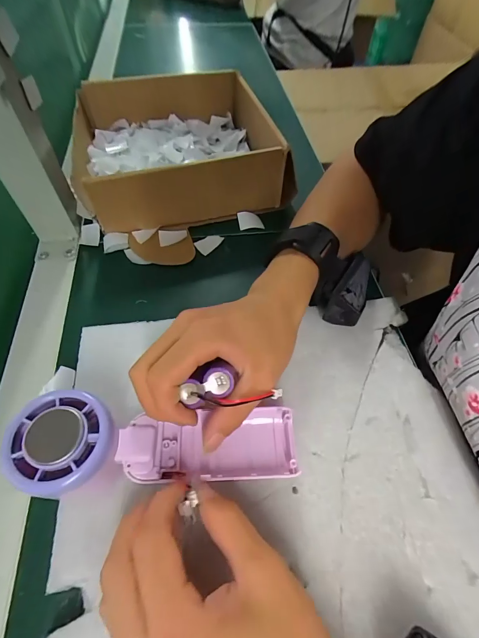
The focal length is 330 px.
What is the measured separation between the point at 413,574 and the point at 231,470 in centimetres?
12.1

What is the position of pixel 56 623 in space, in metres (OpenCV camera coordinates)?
(-0.103, 0.171, 0.184)

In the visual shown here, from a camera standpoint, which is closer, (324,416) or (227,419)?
(227,419)

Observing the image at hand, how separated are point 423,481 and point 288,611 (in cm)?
13.5

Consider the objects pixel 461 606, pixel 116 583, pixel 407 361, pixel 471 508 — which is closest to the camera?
pixel 116 583

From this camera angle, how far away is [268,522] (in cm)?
20.7

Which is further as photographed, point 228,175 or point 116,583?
point 228,175

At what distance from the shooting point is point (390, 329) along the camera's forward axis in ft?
0.960

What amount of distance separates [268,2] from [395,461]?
1.342 meters

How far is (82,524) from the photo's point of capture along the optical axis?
19.9 centimetres

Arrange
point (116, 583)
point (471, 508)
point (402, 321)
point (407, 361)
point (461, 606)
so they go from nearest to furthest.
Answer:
point (116, 583)
point (461, 606)
point (471, 508)
point (407, 361)
point (402, 321)

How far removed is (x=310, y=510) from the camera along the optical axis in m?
0.211

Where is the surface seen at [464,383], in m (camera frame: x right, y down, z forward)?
(0.147, 0.042, 0.213)

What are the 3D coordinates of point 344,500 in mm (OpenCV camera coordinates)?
(69, 118, 213)

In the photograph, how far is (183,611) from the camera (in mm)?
128

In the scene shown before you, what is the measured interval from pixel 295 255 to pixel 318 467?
0.158 m

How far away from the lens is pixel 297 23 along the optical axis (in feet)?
3.153

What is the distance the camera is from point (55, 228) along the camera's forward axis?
34.0cm

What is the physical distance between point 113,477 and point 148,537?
0.230ft

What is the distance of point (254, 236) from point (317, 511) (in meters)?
0.263

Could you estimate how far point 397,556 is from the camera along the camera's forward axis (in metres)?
0.196

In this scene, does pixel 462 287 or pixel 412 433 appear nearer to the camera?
pixel 462 287

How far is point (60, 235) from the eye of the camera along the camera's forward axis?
34.6 centimetres
